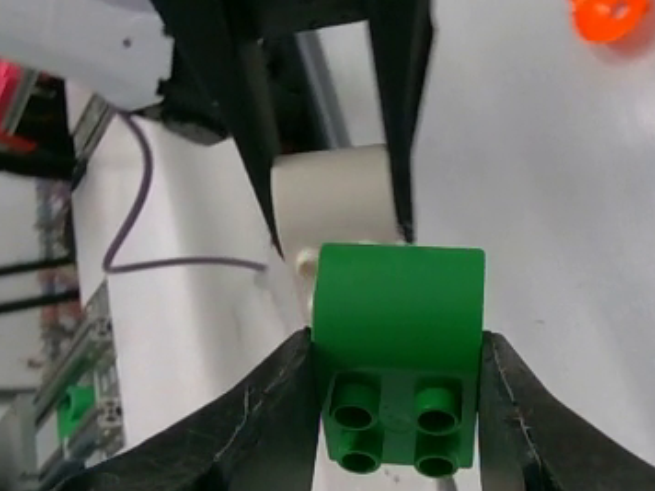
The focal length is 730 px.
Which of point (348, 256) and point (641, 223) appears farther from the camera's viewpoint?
point (641, 223)

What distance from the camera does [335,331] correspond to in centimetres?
13.6

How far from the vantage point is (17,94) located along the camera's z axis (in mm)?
1424

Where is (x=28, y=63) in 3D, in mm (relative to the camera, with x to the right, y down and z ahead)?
(-203, -125, 528)

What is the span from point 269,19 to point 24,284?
1.834 m

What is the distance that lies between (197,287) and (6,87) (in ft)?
2.768

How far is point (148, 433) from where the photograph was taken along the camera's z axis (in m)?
0.878

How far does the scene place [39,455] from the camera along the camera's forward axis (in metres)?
1.125

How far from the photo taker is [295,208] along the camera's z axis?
19.5 cm

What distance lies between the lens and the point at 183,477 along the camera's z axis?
7.8cm

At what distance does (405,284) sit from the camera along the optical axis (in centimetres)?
13.5

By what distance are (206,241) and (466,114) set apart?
0.396 metres

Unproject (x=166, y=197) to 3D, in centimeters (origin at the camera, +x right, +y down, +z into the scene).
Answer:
(-19.3, -5.8, 91.6)

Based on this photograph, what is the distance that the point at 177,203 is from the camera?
34.82 inches

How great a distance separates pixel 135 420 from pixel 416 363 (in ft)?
2.756

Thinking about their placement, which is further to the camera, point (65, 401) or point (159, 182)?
point (65, 401)

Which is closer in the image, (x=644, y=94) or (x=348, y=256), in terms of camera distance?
(x=348, y=256)
